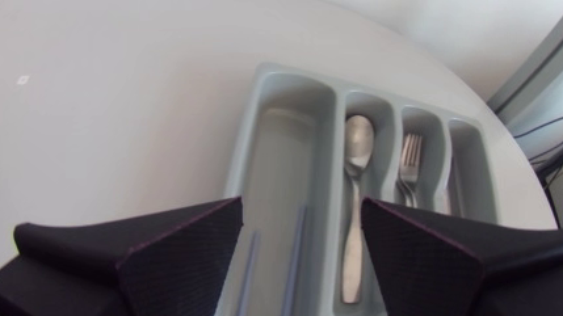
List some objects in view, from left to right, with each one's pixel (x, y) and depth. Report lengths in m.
- metal spoon: [358, 129]; 0.317 m
- metal fork: [408, 163]; 0.328 m

